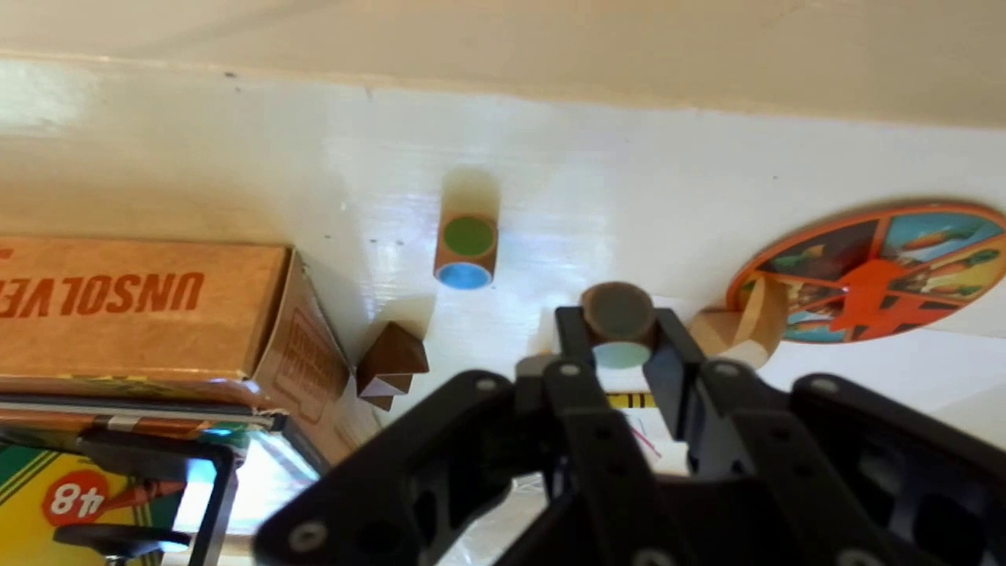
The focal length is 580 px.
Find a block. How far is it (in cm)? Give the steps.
Location: (466, 238)
Endpoints: (461, 289), (470, 214)
Apparent size = √((470 − 461)² + (289 − 214)²) = 76 px
Real size ≈ 2.5 cm
Depth = focal length × real size ÷ apparent size = 580 × 2.5 ÷ 76 = 19.1 cm
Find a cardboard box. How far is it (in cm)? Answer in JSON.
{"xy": [159, 321], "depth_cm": 19.1}
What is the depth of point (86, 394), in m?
0.205
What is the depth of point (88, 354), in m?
0.184
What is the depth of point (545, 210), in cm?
19.0
